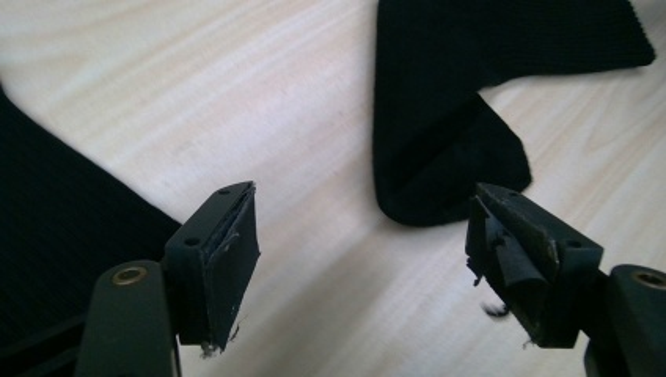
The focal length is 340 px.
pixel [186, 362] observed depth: 11.0 centimetres
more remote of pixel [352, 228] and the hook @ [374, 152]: not found
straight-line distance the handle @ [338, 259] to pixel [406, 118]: not in view
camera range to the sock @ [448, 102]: 15.9 centimetres
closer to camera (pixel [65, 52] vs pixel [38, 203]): pixel [38, 203]
